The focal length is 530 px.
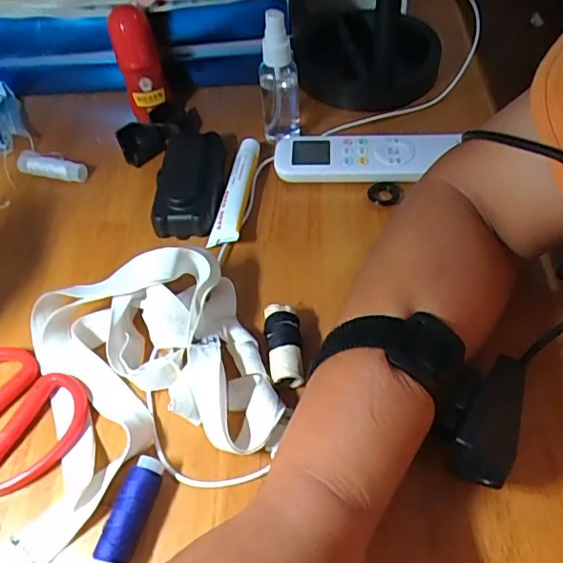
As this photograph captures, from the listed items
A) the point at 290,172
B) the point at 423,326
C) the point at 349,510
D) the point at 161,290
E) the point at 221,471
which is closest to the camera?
the point at 349,510

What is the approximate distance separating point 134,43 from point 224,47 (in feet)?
0.27

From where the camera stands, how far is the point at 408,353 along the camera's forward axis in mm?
277

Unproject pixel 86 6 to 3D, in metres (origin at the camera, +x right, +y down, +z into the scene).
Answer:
(-0.167, -0.236, 0.459)

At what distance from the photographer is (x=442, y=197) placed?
32.8 cm

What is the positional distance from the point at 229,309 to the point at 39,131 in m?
0.29

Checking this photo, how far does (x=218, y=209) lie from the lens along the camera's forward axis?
1.393 feet

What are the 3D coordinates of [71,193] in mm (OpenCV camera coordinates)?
(-179, -75, 457)

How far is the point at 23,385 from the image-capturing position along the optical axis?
0.34 meters

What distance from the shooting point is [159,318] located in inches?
13.46

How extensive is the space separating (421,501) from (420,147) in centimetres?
27.3

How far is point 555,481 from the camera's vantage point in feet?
0.96

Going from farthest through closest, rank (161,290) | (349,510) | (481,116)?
(481,116) > (161,290) > (349,510)

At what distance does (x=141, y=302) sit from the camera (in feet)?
1.17

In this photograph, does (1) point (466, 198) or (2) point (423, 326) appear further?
(1) point (466, 198)

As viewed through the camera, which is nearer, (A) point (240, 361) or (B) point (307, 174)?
(A) point (240, 361)

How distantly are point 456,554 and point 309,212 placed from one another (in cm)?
26.3

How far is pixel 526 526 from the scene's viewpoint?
0.927 ft

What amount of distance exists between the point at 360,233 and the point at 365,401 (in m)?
0.18

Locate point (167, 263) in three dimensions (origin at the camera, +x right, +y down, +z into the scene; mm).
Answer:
(-76, -12, 358)

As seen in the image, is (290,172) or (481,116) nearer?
(290,172)

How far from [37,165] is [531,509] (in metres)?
0.44

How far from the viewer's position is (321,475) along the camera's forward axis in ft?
0.81
